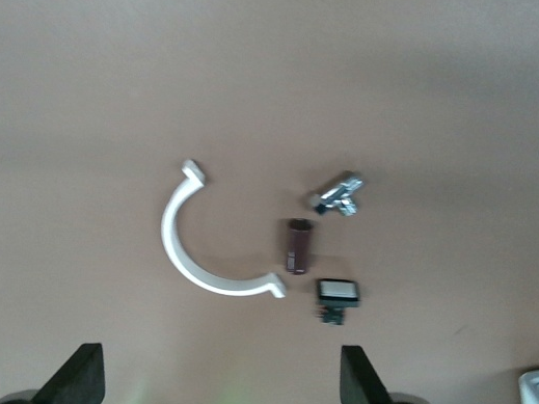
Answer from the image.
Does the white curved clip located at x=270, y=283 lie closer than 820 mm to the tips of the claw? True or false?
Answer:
true
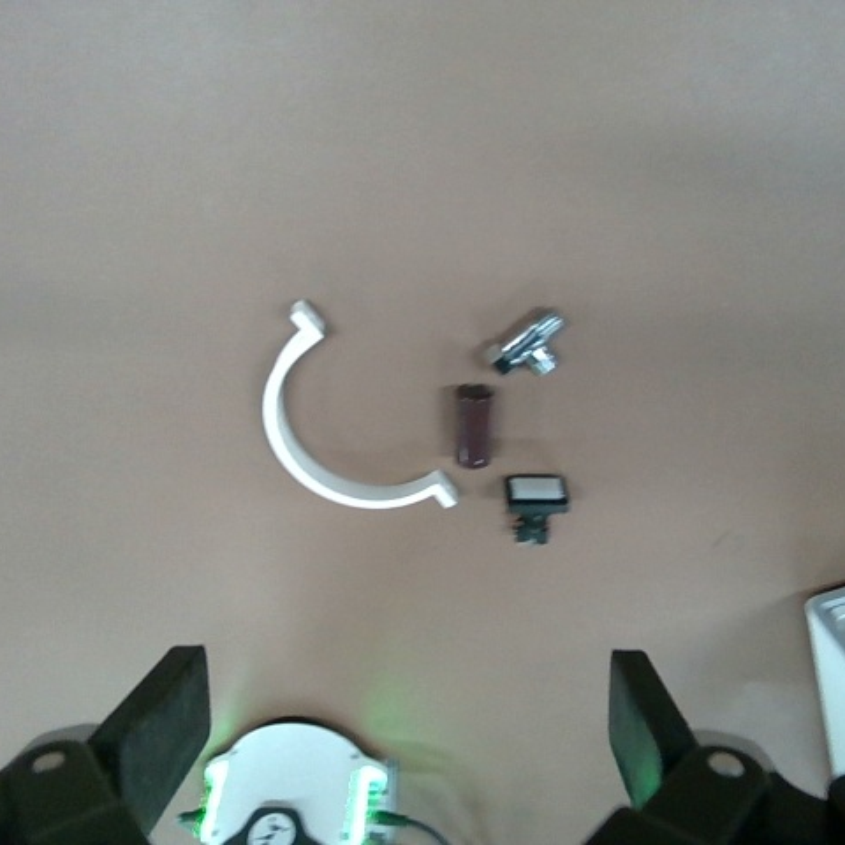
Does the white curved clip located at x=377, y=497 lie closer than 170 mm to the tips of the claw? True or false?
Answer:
false
